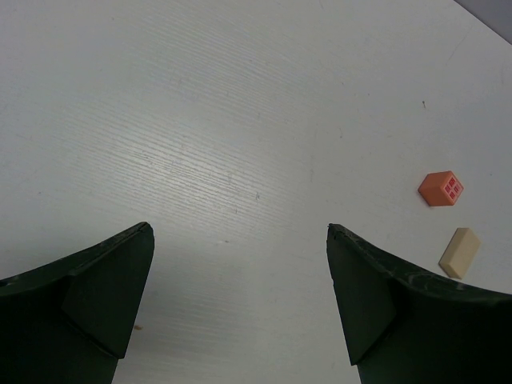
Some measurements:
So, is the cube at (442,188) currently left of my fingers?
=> Nope
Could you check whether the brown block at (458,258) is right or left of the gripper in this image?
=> right
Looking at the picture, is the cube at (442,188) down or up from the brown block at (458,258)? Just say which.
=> up
